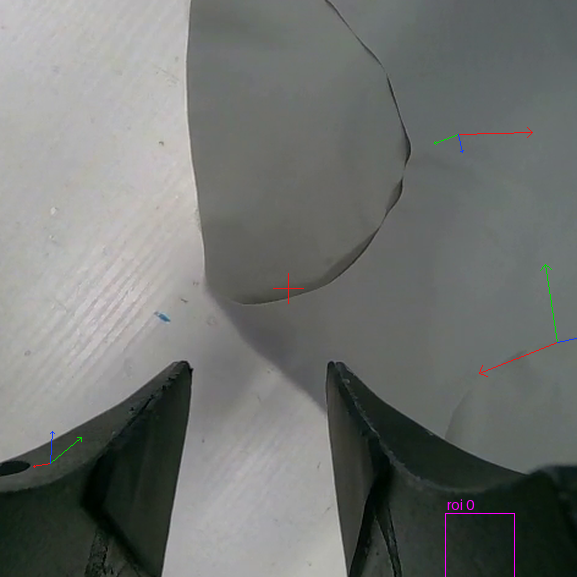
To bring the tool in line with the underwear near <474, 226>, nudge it right.
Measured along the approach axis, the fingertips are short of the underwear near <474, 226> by 7.2 cm.
